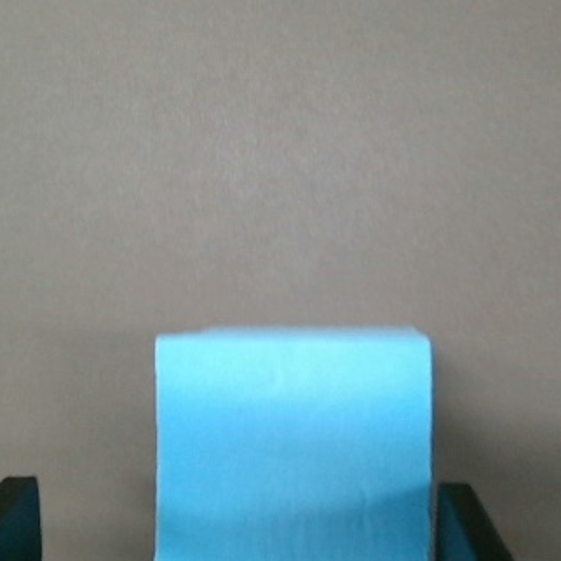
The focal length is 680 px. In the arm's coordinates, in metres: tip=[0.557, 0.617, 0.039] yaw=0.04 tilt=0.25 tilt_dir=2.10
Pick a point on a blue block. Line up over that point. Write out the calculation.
Blue block: at (293, 466)
Going straight down, the gripper lands at: (244, 495)
Error right in the image: about 0.013 m
Error up in the image: about 0.010 m
Image right, in the arm's axes = (cos(yaw), sin(yaw)) = (cos(0.04), sin(0.04)) = (0.999, 0.040)
Image up, in the arm's axes = (-sin(yaw), cos(yaw)) = (-0.040, 0.999)
Move = error right * image right + error up * image up = 0.013 * (0.999, 0.040) + 0.010 * (-0.040, 0.999) = (0.013, 0.011) m
Target = tip + move = (0.557, 0.617) + (0.013, 0.011) = (0.570, 0.628) m
Length of the move = sqrt(0.013^2 + 0.011^2) = 0.017 m
Lined up before the move (within 0.02 m)? 0.017 < 0.02, so yes
